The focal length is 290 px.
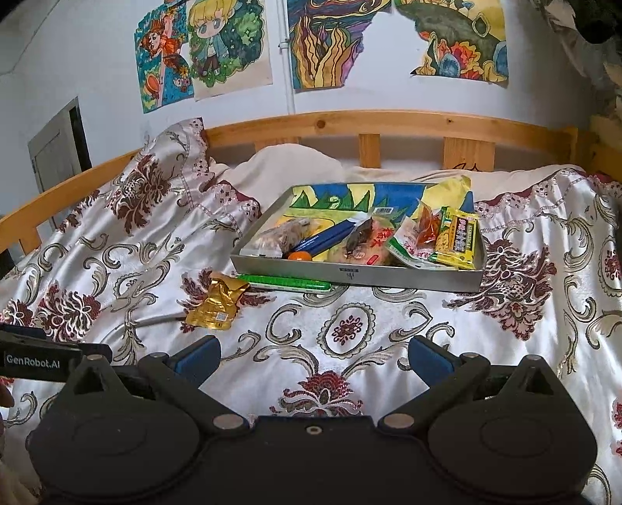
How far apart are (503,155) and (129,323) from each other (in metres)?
0.745

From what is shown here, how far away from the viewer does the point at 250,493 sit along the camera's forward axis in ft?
0.119

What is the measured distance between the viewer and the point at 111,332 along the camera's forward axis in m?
0.288

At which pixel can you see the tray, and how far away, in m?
(358, 278), 0.362 m

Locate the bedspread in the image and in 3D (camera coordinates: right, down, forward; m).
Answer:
(350, 330), at (0.039, 0.069, 0.314)

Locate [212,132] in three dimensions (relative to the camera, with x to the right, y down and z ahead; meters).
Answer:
(-0.273, -0.362, 0.681)

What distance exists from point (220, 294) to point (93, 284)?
21.7cm

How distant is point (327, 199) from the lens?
1.846ft

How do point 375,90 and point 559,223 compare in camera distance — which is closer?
point 559,223

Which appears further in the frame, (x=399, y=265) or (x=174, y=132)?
(x=174, y=132)

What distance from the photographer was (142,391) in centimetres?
7.2

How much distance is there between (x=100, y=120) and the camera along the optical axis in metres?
0.831

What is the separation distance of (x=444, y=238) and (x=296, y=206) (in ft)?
1.061

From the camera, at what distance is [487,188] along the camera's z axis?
0.456m

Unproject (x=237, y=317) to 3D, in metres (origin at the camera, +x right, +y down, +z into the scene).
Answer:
(-0.098, 0.062, 0.358)

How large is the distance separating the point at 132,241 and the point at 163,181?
0.523ft

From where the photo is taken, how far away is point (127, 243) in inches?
17.61

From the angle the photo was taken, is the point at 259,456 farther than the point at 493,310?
No

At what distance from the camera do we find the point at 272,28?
21.17 inches
